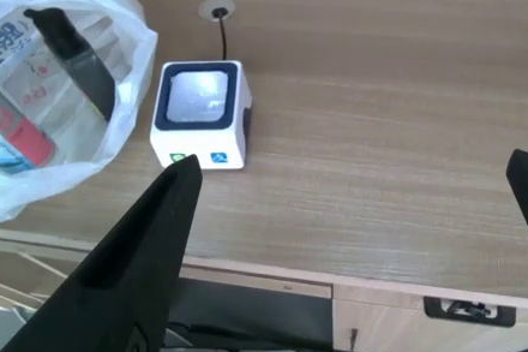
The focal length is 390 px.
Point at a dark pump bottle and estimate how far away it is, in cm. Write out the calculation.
Position in the image: (71, 60)
Endpoints: (63, 68), (91, 47)
Size in the image = √((91 - 63)² + (68 - 47)²) = 35 px
Real size ≈ 3.8 cm
Depth = focal length × real size / size in the image = 390 × 3.8 / 35 = 42.3 cm
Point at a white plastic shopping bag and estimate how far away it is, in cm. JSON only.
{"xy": [59, 178], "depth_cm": 41.0}
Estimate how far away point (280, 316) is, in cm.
105.6
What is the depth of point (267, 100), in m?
0.52
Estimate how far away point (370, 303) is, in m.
0.54
